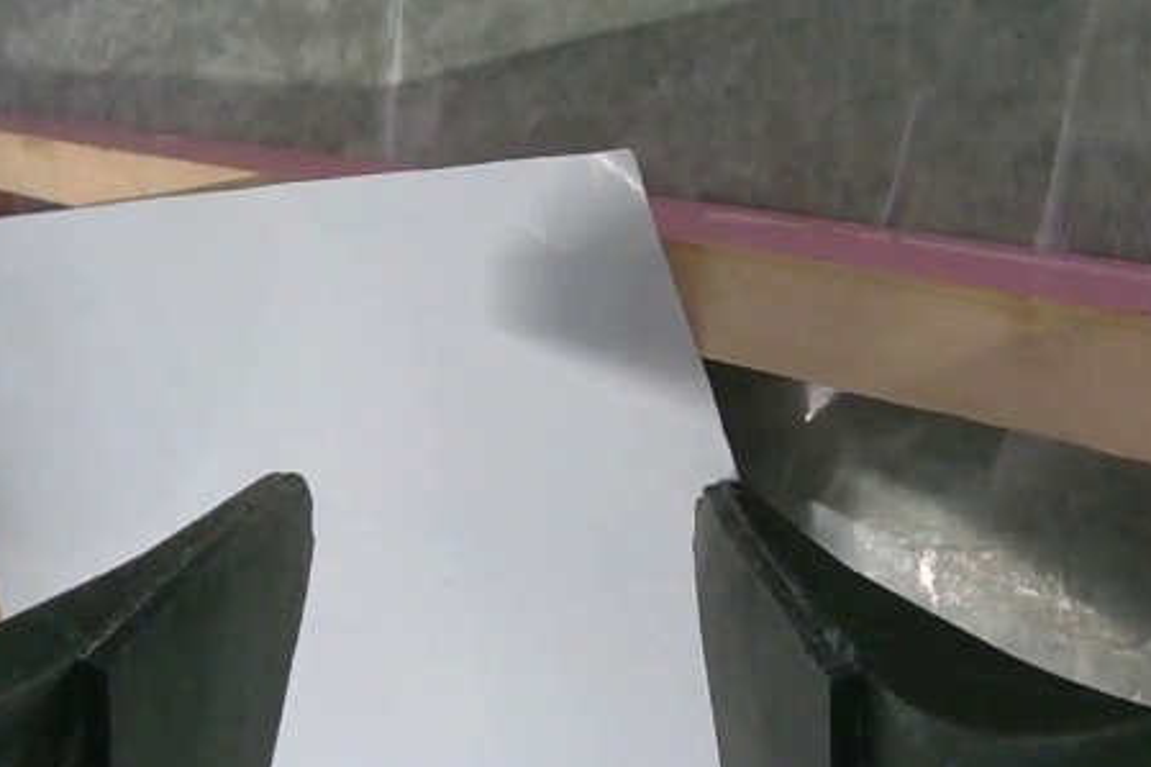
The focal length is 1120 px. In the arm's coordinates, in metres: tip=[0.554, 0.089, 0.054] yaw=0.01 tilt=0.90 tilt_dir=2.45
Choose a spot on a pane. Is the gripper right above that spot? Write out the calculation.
Pane: at (1034, 534)
Where the gripper would land: (626, 446)
Gap right in the picture: about 0.055 m
Gap up in the picture: about -0.001 m
Picture right, in the arm's axes = (cos(yaw), sin(yaw)) = (cos(0.01), sin(0.01)) = (1.000, 0.010)
Picture up, in the arm's axes = (-sin(yaw), cos(yaw)) = (-0.010, 1.000)
Move = gap right * picture right + gap up * picture up = 0.055 * (1.000, 0.010) + (-0.001) * (-0.010, 1.000) = (0.055, 0.000) m
Target = tip + move = (0.554, 0.089) + (0.055, 0.000) = (0.609, 0.089) m
Distance to move = sqrt(0.055^2 + 0.000^2) = 0.055 m
Lined up (within 0.02 m)? 0.055 >= 0.02, so no
